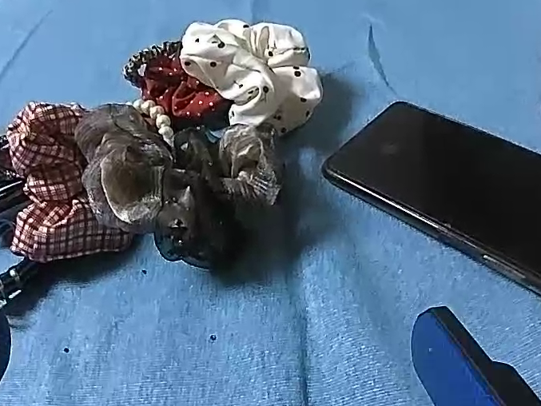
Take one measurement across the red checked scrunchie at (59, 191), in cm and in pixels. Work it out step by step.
Actual size ≈ 7.9 cm
Edges: (66, 105), (72, 258)
Size in the image = √((72 - 66)² + (258 - 105)²) = 153 px
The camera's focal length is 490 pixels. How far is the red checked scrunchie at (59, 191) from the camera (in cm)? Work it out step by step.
Depth = focal length · actual size / size in the image = 490 · 7.9 / 153 = 25.3 cm
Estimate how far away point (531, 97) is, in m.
0.263
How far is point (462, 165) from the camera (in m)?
0.231
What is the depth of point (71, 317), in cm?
23.2
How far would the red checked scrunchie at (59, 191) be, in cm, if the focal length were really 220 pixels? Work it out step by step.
Depth = focal length · actual size / size in the image = 220 · 7.9 / 153 = 11.4 cm
